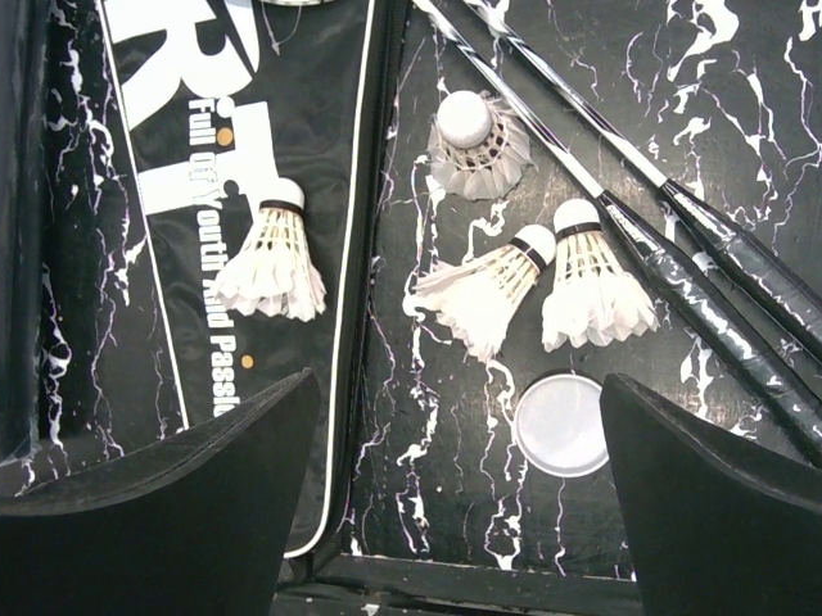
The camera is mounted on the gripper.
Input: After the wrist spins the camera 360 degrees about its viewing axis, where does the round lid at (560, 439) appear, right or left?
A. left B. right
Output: B.
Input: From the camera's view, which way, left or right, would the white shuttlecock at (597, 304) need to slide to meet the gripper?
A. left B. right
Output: A.
